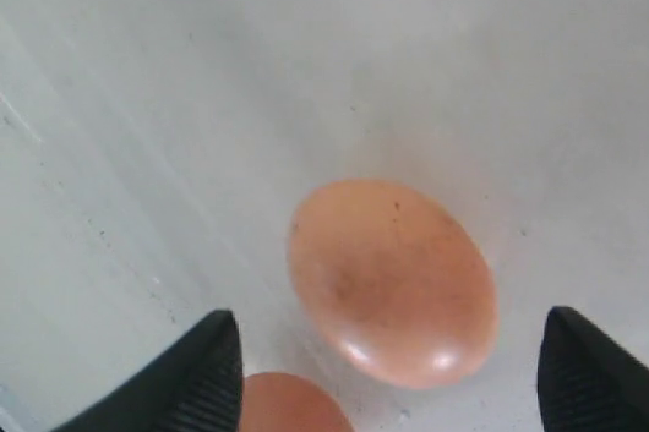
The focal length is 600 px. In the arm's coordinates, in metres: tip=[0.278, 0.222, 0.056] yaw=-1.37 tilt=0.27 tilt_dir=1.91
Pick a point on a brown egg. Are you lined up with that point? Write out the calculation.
Brown egg: pixel (398, 274)
Where the gripper would land: (404, 312)
Gap right in the image ≈ -0.002 m
Gap up in the image ≈ 0.007 m
Image right, in the arm's axes = (cos(yaw), sin(yaw)) = (cos(-1.37), sin(-1.37)) = (0.199, -0.980)
Image up, in the arm's axes = (-sin(yaw), cos(yaw)) = (0.980, 0.199)
Move = gap right · image right + gap up · image up = -0.002 · (0.199, -0.980) + 0.007 · (0.980, 0.199) = (0.006, 0.003) m
Goal = tip + move = (0.278, 0.222) + (0.006, 0.003) = (0.284, 0.225) m
Distance to move = √(0.006² + 0.003²) = 0.007 m
Lined up (within 0.02 m)? 0.007 < 0.02, so yes
